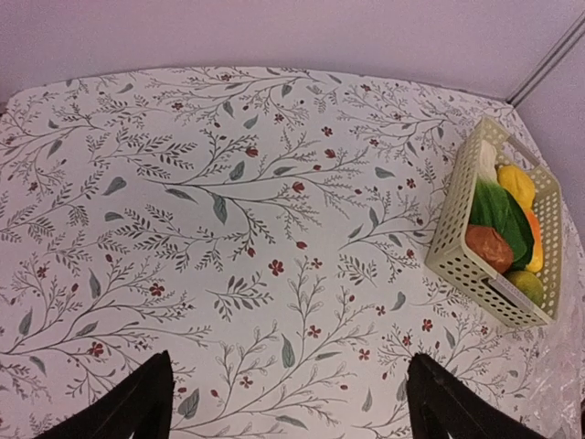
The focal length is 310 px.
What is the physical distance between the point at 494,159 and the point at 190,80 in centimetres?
49.8

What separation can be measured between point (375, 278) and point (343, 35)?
380mm

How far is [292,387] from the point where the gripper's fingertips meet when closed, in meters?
0.22

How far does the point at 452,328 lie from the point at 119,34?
600 millimetres

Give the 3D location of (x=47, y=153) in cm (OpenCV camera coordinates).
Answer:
(-31.8, -8.1, 31.7)

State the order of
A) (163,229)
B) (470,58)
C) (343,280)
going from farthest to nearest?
(470,58)
(343,280)
(163,229)

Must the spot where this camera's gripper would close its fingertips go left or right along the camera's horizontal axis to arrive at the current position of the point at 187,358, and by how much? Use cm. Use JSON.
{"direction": "left", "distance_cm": 9.8}

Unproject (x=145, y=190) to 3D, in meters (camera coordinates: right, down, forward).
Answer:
(-0.165, -0.028, 0.330)

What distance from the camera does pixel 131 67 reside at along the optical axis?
401 millimetres

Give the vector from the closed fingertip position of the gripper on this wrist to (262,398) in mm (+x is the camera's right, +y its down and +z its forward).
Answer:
(-27, 126, 173)

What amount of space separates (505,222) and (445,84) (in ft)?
1.30

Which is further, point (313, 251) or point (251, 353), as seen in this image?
point (313, 251)

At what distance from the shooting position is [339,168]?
405 millimetres

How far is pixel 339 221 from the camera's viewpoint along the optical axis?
1.215 ft

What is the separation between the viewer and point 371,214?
0.39m

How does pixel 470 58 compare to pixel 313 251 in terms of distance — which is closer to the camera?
pixel 313 251

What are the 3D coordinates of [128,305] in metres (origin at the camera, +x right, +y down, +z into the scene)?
(-0.161, 0.090, 0.274)

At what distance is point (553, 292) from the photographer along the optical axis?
32.1 cm

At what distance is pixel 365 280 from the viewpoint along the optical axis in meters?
0.34

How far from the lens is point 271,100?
43.3 centimetres

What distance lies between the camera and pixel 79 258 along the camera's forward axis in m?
0.28

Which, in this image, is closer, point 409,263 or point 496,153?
point 409,263

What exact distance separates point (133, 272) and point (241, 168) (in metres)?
0.17

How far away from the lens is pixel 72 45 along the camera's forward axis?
1.069 feet

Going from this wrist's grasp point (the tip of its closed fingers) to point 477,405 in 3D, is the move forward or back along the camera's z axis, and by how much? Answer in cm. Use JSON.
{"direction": "back", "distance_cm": 3.6}

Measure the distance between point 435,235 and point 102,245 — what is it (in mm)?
406

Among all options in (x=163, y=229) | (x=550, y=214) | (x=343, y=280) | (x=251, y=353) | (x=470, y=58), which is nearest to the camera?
(x=251, y=353)
